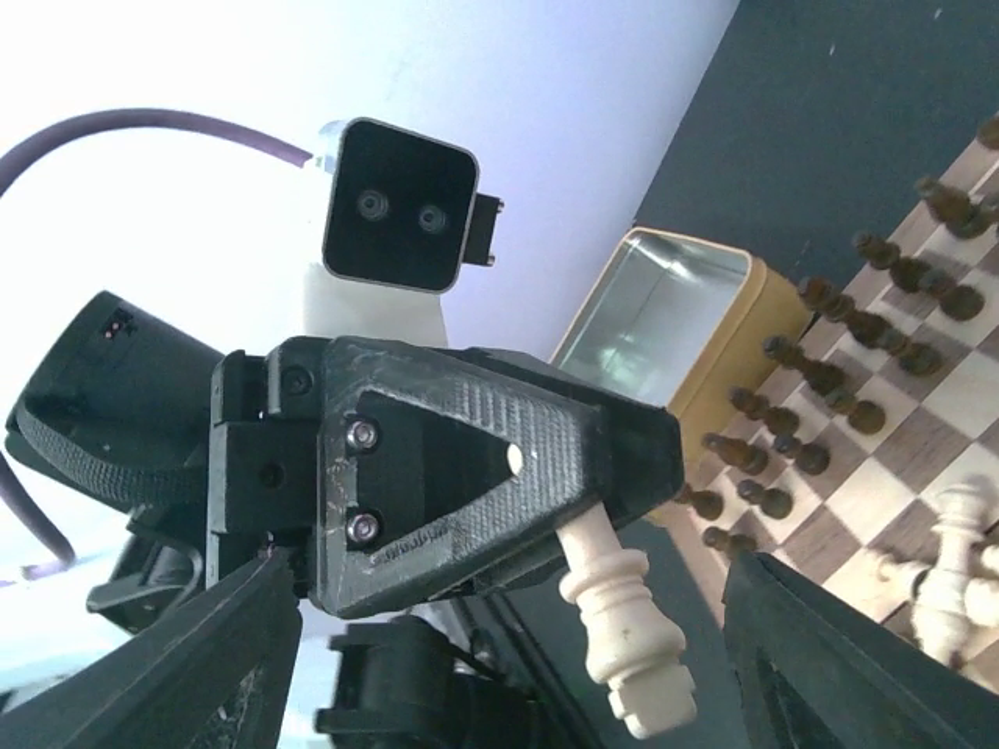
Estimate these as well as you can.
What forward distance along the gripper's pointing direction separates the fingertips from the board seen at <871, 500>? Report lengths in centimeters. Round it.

Around 15 centimeters

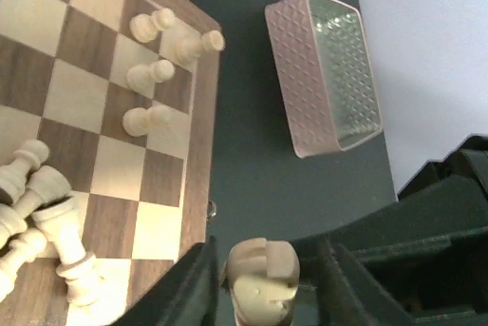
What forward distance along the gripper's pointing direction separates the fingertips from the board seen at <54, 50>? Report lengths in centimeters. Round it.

Around 11 centimeters

